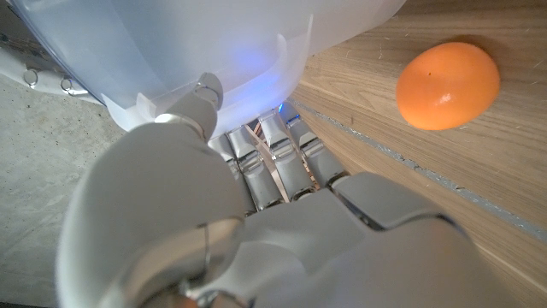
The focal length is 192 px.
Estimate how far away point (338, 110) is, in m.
0.423
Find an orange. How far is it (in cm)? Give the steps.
Position in the image: (447, 85)
Endpoints: (429, 50), (465, 122)
Size in pixels = sqrt((465 - 429)**2 + (122 - 50)**2) = 80 px
Physical size ~ 7.0 cm
Distance = focal length * physical size / size in pixels = 192 * 7.0 / 80 = 16.8 cm
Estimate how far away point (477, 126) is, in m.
0.219
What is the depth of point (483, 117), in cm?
20.9
